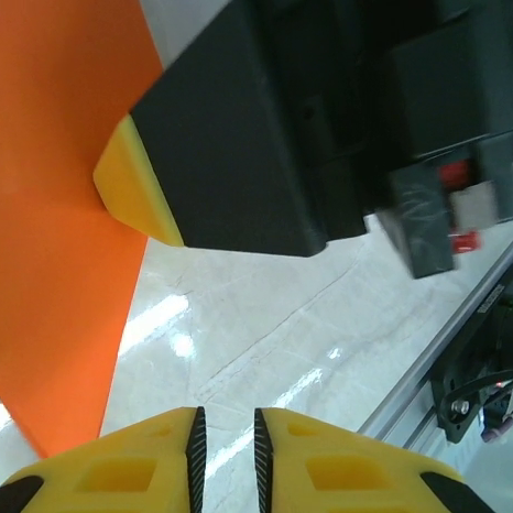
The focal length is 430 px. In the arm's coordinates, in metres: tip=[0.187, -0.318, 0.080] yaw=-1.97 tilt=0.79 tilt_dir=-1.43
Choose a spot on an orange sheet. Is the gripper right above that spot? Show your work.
Orange sheet: pixel (6, 98)
Where the gripper would land: (96, 361)
Gap right in the image ≈ -0.024 m
Gap up in the image ≈ 0.081 m
Image right, in the arm's axes = (cos(yaw), sin(yaw)) = (cos(-1.97), sin(-1.97)) = (-0.389, -0.921)
Image up, in the arm's axes = (-sin(yaw), cos(yaw)) = (0.921, -0.389)
Move = gap right · image right + gap up · image up = -0.024 · (-0.389, -0.921) + 0.081 · (0.921, -0.389) = (0.084, -0.009) m
Target = tip + move = (0.187, -0.318) + (0.084, -0.009) = (0.271, -0.327) m
Length of the move = √(0.084² + (-0.009)²) = 0.084 m
Lined up (within 0.02 m)? 0.084 ≥ 0.02, so no
